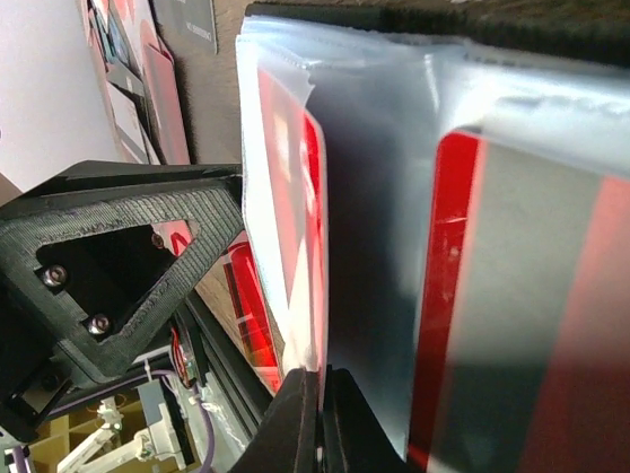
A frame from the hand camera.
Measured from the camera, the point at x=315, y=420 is 7.4 cm away.
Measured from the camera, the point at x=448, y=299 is 7.6 cm away.
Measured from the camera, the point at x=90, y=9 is 39.2 cm away.
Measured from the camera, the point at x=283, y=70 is 9.4 cm away.
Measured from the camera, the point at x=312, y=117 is 8.1 cm away.
